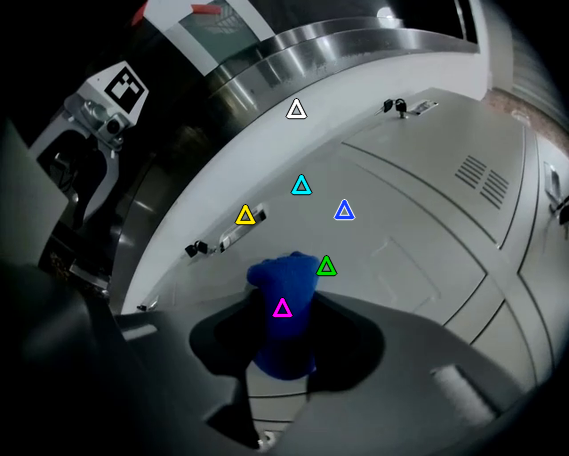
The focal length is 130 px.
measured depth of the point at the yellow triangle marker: 237 mm
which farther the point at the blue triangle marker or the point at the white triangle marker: the point at the white triangle marker
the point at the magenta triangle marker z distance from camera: 60 mm
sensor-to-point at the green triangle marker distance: 120 mm
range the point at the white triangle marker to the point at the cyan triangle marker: 172 mm
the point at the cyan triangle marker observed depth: 199 mm
